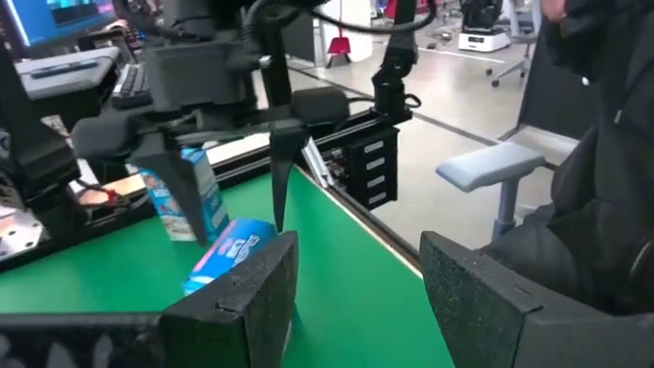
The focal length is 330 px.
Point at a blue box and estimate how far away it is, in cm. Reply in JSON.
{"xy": [246, 235], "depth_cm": 25.2}
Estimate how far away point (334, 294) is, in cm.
35.2
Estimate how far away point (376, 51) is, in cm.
469.5
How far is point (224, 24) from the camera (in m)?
0.24
